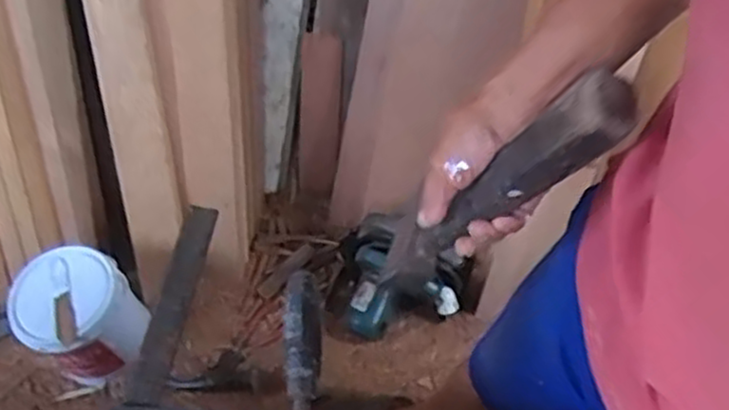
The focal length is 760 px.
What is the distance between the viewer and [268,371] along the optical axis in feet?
4.43

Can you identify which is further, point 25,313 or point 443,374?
point 443,374

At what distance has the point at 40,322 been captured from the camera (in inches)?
46.48

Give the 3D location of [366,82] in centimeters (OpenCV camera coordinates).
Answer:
(0.5, -24.1, 149.4)

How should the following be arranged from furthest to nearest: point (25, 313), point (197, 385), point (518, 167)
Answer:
point (197, 385) → point (25, 313) → point (518, 167)

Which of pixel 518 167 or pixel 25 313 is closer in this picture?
pixel 518 167

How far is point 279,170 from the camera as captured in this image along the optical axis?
1650 millimetres

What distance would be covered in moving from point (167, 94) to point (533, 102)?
3.163 ft

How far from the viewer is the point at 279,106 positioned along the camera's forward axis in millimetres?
1606

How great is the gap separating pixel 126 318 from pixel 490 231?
0.86 m

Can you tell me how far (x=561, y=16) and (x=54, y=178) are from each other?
115.0 cm

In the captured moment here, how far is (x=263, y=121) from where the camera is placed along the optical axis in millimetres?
1590

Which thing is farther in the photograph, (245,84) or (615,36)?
(245,84)

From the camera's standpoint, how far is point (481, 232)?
0.58 m

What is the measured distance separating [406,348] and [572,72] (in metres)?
0.89

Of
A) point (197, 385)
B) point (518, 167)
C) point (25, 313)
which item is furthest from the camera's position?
point (197, 385)

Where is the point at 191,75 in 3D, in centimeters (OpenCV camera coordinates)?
(-32.0, -23.9, 141.0)

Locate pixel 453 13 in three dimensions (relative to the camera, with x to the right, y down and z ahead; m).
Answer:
(0.156, -0.336, 1.341)

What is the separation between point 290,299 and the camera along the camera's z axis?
2.199 feet

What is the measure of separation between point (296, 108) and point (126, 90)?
433mm

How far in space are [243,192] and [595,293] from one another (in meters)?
1.08

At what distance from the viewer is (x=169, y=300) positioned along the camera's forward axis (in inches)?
24.98

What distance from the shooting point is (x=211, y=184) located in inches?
59.00
